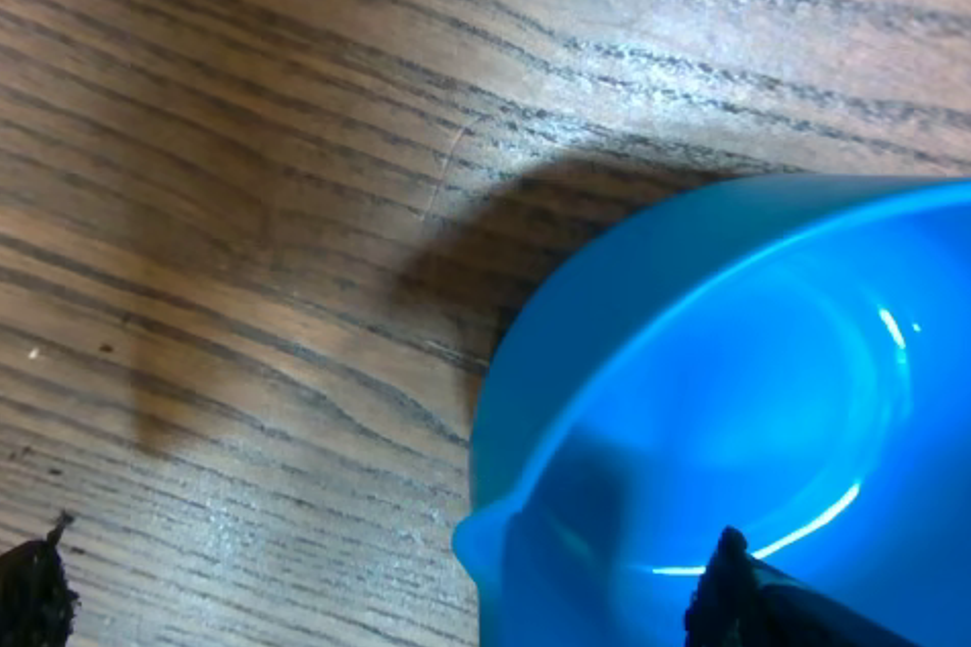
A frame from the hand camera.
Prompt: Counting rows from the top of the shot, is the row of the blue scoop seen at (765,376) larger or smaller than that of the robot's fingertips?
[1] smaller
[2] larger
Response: [1] smaller

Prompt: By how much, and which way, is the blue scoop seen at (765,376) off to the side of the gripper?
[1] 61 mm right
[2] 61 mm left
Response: [1] 61 mm right

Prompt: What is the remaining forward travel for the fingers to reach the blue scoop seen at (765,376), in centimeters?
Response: 2.2 cm

